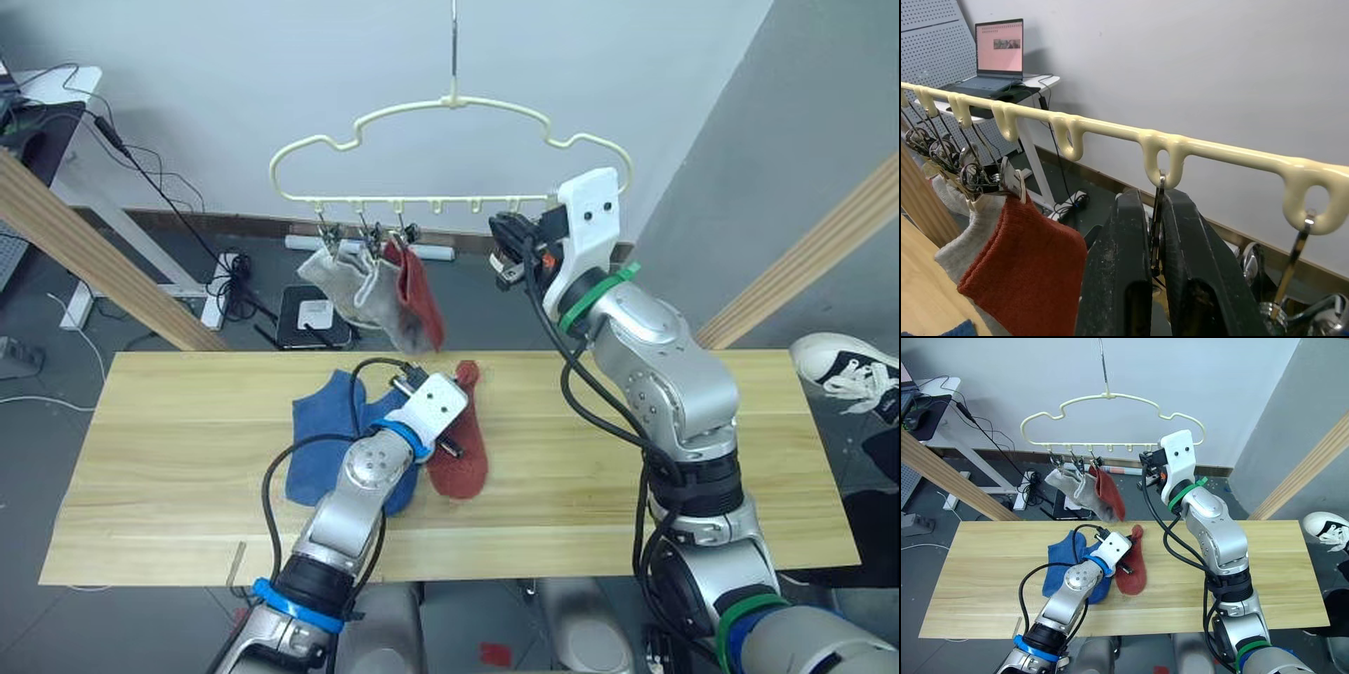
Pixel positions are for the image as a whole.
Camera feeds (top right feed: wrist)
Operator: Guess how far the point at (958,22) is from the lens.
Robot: 138.4 cm
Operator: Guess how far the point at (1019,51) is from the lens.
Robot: 111.7 cm
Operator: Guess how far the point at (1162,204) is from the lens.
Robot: 8.7 cm
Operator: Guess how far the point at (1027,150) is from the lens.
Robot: 113.4 cm
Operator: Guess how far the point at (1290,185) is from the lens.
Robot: 7.7 cm
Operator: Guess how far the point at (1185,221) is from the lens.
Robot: 7.4 cm
